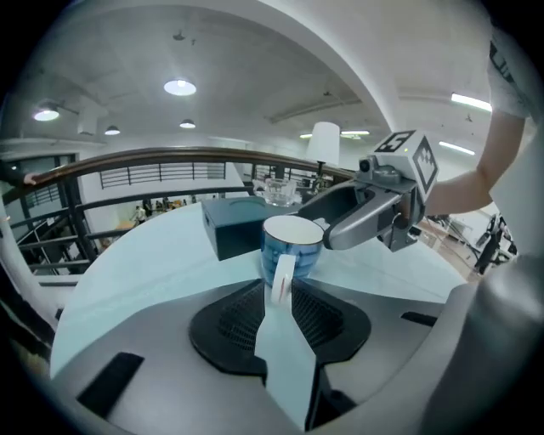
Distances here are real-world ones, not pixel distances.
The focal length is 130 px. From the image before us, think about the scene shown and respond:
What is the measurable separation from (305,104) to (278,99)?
97.9 cm

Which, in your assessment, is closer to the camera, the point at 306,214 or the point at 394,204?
the point at 394,204

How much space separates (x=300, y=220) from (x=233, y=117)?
20.109 feet

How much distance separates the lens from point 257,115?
4.773m

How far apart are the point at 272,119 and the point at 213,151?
20.510 feet

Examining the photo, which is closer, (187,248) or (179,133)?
(187,248)

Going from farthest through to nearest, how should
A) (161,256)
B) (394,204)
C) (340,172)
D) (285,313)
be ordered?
(340,172)
(161,256)
(285,313)
(394,204)

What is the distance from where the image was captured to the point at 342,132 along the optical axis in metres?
4.444

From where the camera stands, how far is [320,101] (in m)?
3.265

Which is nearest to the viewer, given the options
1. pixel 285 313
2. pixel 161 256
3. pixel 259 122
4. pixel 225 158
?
pixel 285 313

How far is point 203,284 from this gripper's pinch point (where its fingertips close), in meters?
0.128

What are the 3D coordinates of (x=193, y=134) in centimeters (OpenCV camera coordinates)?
(-338.2, -339.1, 422.7)

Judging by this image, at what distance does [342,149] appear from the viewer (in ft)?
17.510

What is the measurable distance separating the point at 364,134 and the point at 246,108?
493.7cm

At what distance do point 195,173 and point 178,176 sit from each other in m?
0.749

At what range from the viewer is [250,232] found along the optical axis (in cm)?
21.7

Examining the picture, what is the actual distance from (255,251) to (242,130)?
252.61 inches

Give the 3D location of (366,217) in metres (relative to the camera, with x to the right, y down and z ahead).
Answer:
(0.084, 0.001, 0.105)

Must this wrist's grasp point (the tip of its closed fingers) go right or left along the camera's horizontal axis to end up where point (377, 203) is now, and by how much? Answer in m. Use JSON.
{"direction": "right", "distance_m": 0.095}

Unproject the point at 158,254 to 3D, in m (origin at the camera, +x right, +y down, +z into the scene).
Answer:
(-0.216, 0.069, 0.184)

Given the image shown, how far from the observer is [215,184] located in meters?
5.436

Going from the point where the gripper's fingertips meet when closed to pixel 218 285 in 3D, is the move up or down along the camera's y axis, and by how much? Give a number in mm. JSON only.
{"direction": "down", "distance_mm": 44}

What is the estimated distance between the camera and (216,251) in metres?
0.204

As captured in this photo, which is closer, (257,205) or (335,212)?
(335,212)

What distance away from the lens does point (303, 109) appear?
397.1 centimetres

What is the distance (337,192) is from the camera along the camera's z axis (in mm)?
188

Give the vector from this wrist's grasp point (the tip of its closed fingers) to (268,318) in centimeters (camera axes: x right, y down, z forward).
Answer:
(-1.7, 6.8, 2.1)
